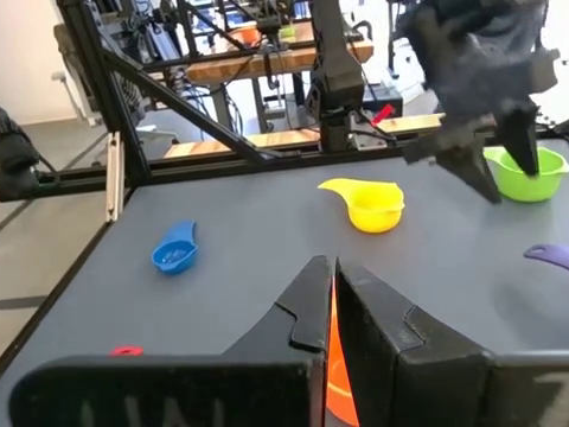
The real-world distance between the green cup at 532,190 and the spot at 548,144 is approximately 20 centimeters.
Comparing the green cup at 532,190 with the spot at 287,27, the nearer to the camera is the green cup at 532,190.
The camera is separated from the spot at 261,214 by 57 centimeters.
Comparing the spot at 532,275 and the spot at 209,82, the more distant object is the spot at 209,82.
